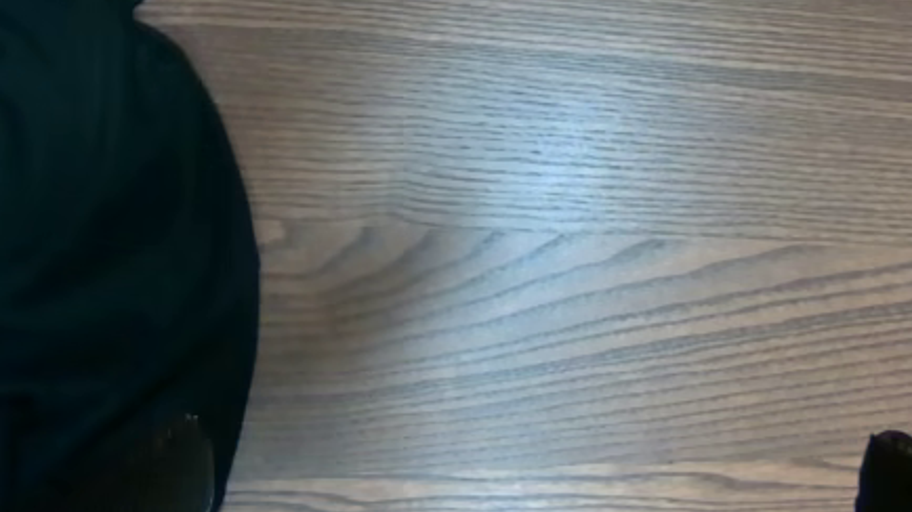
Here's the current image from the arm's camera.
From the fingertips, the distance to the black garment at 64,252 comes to 11.0 in.
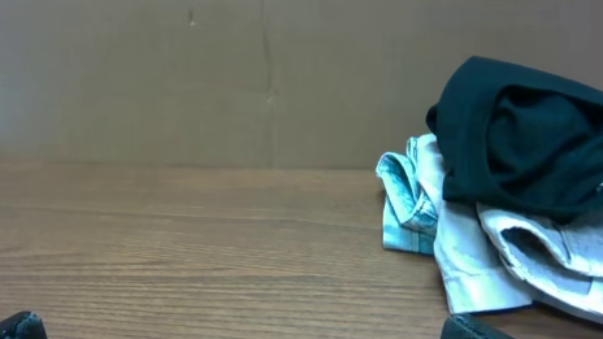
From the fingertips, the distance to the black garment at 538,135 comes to 13.3 in.
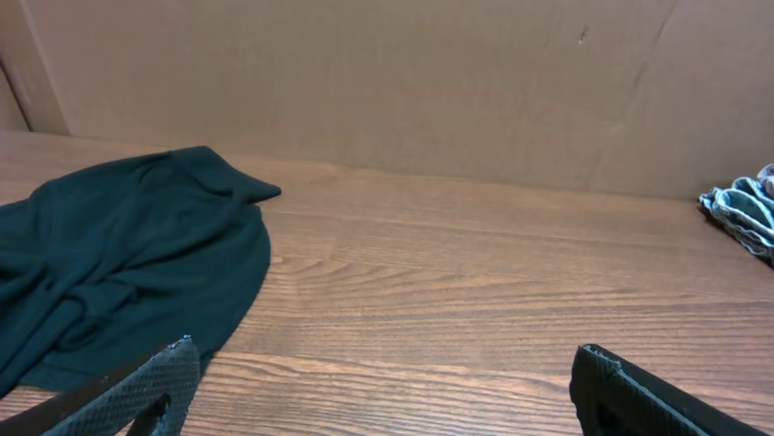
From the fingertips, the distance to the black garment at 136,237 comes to 14.5 in.
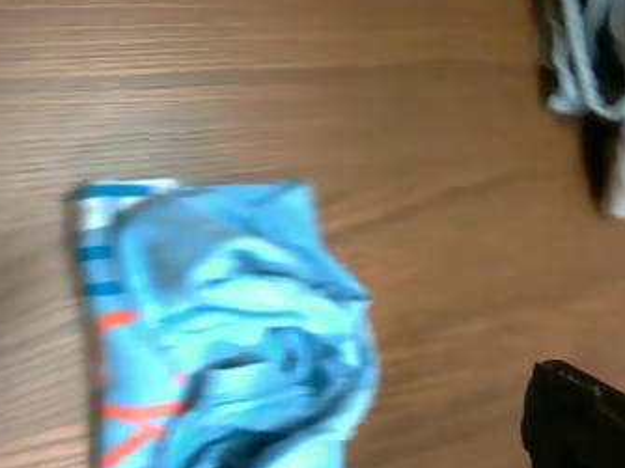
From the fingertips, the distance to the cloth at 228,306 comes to 9.5 in.
